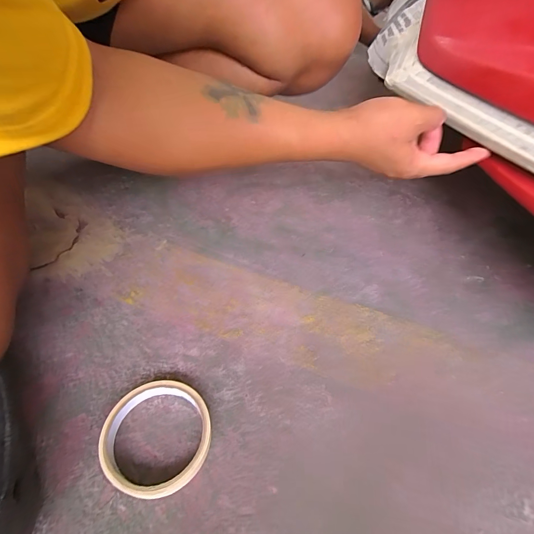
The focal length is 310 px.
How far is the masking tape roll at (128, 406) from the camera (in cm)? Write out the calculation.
Edge pixels: (155, 380), (154, 499)
Actual span ≈ 10.5 cm
Apparent span = √((155 − 154)² + (499 − 380)²) = 119 px
Depth = focal length × actual span / apparent span = 310 × 10.5 / 119 = 27.4 cm
